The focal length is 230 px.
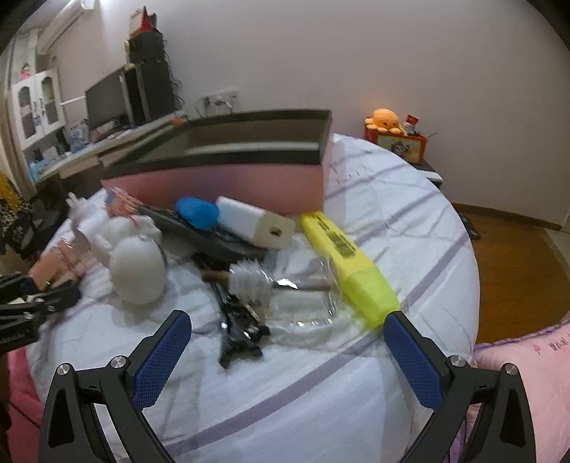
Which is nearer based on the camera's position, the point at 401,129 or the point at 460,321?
the point at 460,321

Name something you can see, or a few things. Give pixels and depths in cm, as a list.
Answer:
- white dome (138,268): 11.7 cm
- brush (253,279): 11.5 cm
- yellow case (346,260): 13.4 cm

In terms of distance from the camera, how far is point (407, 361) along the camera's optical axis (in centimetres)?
7.6

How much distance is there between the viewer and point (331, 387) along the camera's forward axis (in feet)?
0.283

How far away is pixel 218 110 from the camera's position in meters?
1.244

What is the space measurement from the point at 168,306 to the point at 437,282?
0.587 feet

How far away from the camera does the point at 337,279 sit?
12.8 centimetres

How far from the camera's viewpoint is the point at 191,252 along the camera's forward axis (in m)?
0.171

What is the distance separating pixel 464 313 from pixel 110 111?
1.858 meters

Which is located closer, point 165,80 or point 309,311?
point 309,311

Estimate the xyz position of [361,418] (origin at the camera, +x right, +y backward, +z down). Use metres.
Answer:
(0.034, -0.072, 0.080)

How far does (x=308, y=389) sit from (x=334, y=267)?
0.071 metres

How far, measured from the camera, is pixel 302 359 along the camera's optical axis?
0.099 meters

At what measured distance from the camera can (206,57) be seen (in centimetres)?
103.0

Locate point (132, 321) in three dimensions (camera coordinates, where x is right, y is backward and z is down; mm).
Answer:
(-101, -120, 58)

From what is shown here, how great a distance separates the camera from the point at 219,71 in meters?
1.093

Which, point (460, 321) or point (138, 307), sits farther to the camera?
point (138, 307)

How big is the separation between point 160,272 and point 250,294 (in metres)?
0.062
